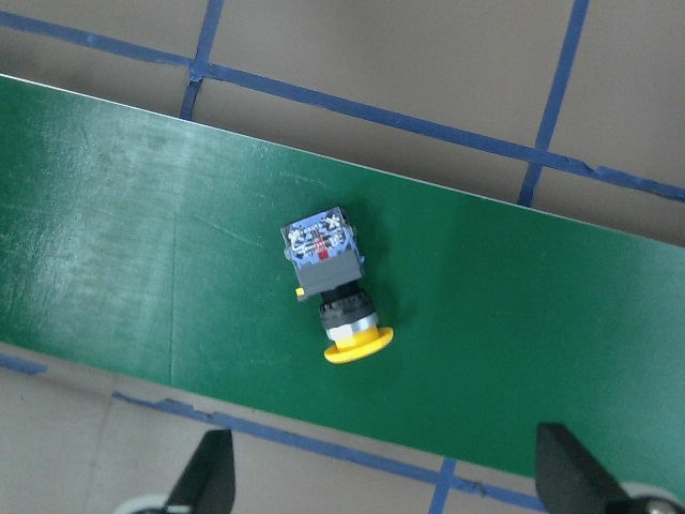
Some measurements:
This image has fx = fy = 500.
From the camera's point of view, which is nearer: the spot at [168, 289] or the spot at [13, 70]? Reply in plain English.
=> Looking at the spot at [168, 289] and the spot at [13, 70], what sits nearer the lens is the spot at [168, 289].
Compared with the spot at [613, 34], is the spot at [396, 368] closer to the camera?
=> yes
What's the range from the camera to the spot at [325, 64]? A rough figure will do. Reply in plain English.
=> The spot at [325, 64] is at a depth of 34 centimeters.
